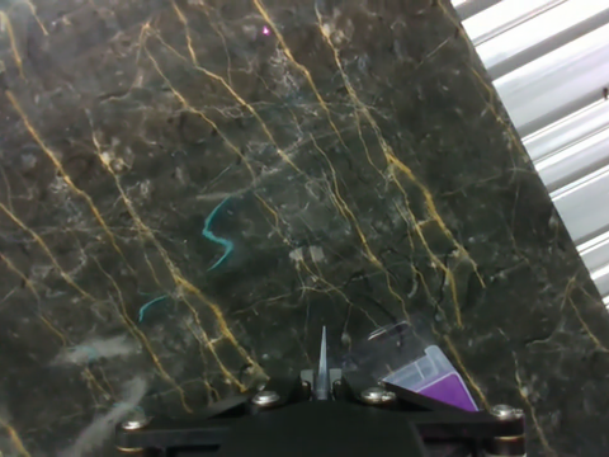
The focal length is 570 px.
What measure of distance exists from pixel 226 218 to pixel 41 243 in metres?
0.11

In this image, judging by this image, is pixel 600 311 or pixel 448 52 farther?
pixel 600 311

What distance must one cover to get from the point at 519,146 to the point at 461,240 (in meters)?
0.07

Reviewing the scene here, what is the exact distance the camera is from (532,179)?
1.125 feet

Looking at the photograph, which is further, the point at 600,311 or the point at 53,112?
the point at 600,311

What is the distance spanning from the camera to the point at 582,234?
1.149ft

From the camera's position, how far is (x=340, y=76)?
33.2cm

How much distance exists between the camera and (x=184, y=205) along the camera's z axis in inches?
13.50

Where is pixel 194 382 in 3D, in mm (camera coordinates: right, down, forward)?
(-68, 96, 361)

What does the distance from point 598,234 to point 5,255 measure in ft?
1.17

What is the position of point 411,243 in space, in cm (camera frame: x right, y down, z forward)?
(6.6, 0.9, 34.8)

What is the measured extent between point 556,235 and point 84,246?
0.937 feet

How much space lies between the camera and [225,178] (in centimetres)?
34.1

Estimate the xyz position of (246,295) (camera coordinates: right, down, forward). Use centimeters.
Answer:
(-3.5, 4.1, 35.3)

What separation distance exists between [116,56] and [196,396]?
0.682 feet

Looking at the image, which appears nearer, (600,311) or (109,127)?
(109,127)

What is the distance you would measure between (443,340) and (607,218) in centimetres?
12.6

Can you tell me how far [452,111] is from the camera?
0.34m

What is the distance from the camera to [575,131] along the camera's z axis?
340mm

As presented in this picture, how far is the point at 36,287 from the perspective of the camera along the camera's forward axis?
35.0 centimetres

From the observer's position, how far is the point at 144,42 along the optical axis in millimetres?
328
